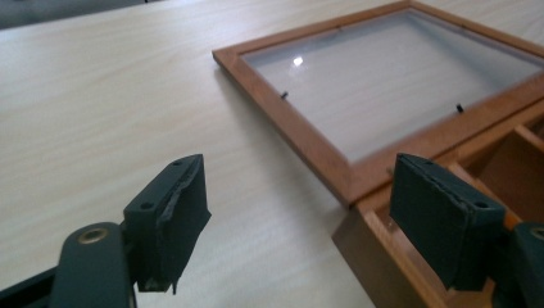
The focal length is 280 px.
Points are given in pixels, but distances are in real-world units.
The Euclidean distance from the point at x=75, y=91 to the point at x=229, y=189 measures 6.6 inches.
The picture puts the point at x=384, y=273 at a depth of 5.5 inches.
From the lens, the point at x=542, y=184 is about 6.9 inches away.
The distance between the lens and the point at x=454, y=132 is 6.9 inches.
